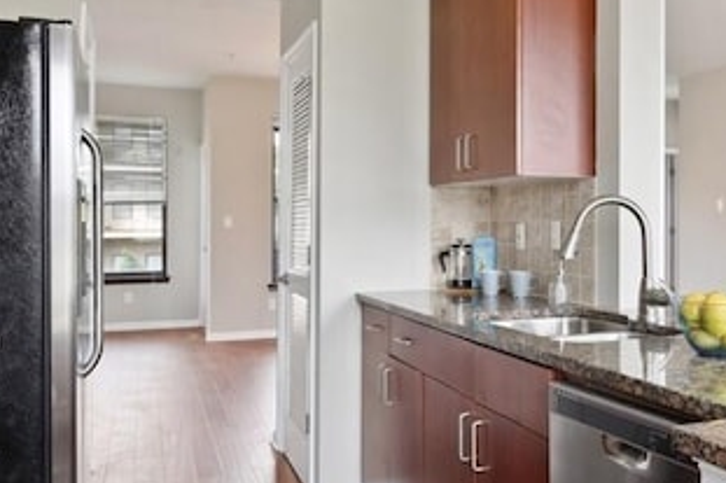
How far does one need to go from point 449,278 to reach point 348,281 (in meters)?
0.46

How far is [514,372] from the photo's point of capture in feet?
6.47

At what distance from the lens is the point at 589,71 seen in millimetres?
2669

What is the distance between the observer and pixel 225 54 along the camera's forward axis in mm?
7332

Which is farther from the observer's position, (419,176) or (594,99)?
(419,176)

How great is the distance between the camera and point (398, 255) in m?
3.57

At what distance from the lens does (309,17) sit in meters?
3.79

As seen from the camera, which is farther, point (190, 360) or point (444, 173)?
point (190, 360)

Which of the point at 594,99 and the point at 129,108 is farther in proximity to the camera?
the point at 129,108

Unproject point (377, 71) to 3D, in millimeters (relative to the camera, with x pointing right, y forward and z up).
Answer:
(77, 3542, 781)

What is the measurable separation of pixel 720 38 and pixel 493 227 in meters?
3.86

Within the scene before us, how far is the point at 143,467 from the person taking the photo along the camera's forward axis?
4226 millimetres

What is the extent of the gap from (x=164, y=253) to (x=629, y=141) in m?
7.51

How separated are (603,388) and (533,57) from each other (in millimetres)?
1432

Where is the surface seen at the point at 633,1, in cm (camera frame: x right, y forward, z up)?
(94, 252, 84)

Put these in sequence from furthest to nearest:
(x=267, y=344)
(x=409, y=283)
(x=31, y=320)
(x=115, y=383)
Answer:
(x=267, y=344) > (x=115, y=383) > (x=409, y=283) > (x=31, y=320)

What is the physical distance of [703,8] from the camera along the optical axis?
526 cm

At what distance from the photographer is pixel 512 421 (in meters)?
2.00

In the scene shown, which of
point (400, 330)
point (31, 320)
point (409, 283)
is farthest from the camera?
point (409, 283)

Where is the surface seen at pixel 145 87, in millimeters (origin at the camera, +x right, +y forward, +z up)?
(-2344, 9179, 1736)

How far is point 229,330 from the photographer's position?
8.62 metres

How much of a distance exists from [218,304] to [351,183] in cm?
536

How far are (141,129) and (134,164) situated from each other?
15.7 inches
